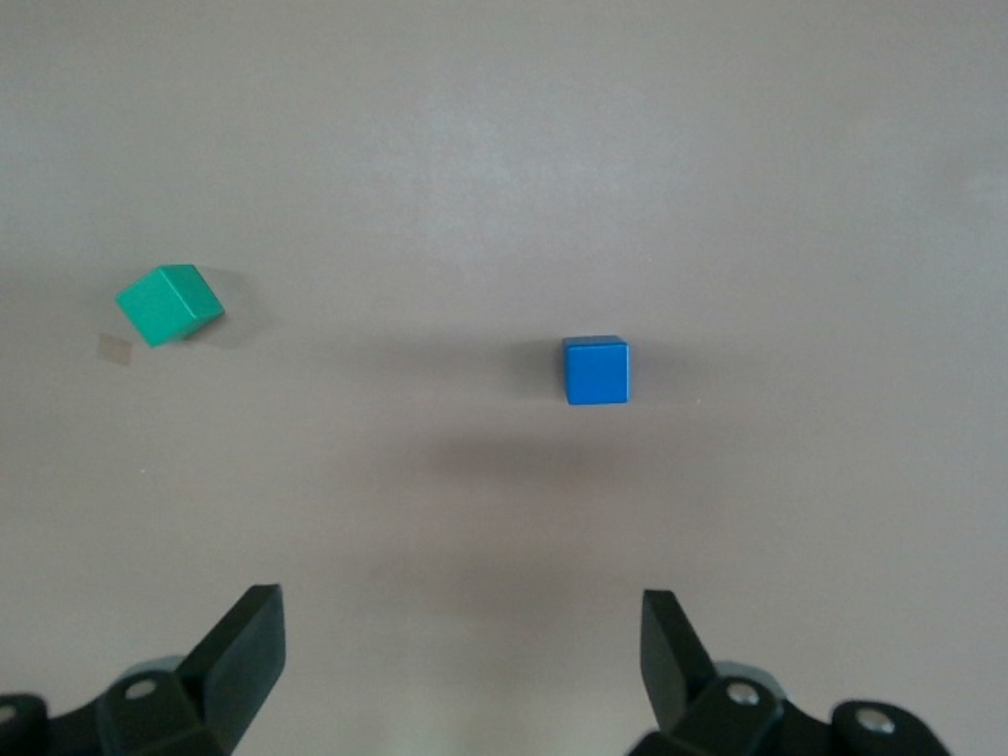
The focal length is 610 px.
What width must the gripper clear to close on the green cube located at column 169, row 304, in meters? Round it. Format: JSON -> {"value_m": 0.07}
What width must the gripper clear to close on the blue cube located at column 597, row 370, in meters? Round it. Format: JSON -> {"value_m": 0.05}
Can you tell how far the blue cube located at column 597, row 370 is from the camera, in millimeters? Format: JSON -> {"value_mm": 492}
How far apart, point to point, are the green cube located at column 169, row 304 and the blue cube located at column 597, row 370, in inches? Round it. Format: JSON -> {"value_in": 14}
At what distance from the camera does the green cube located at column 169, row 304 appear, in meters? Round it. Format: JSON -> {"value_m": 0.49}
